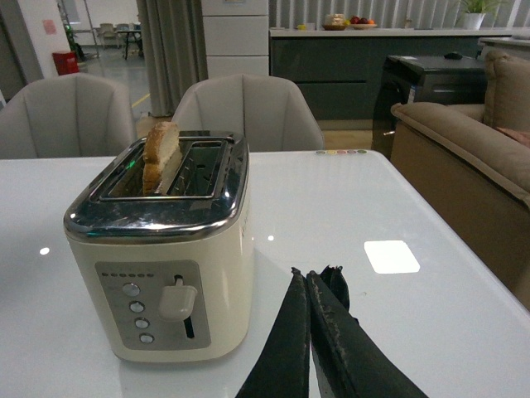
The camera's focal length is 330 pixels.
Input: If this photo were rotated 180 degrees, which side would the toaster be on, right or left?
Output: right
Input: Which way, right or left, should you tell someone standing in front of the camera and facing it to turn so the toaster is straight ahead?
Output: right
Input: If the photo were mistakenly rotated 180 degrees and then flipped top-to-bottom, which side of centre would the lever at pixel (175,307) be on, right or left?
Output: right
